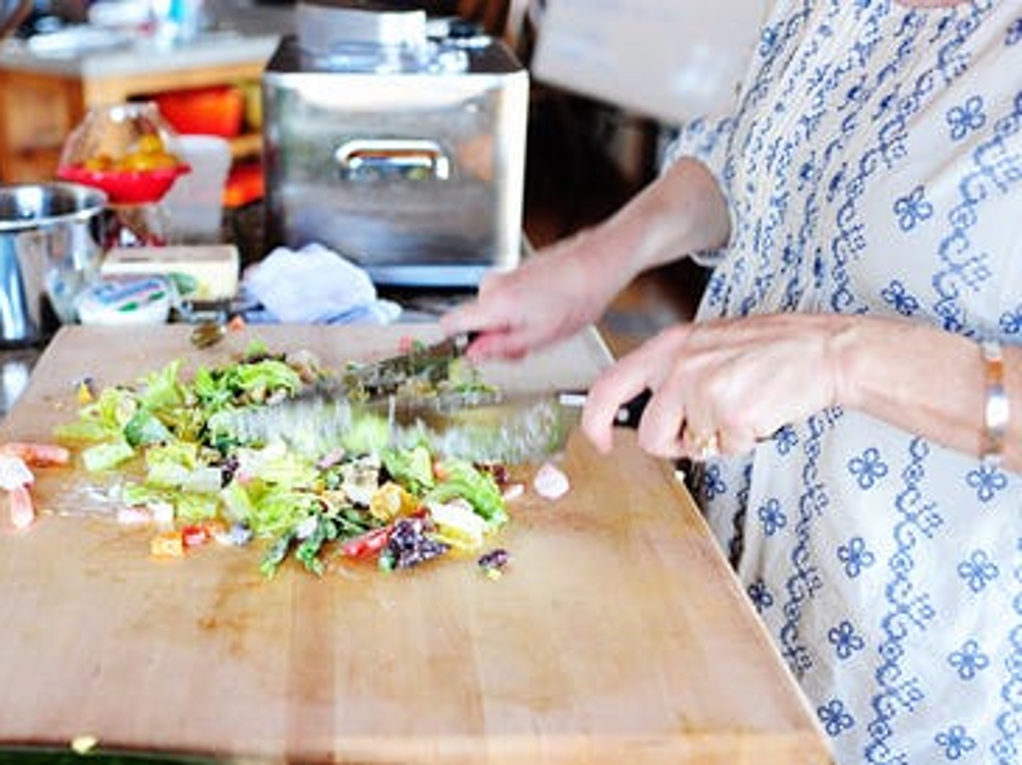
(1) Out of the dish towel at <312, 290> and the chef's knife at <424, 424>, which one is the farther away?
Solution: the dish towel
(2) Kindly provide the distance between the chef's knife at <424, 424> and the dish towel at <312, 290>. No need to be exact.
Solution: 0.3 m
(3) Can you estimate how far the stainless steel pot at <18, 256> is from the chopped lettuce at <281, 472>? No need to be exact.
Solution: 0.4 m
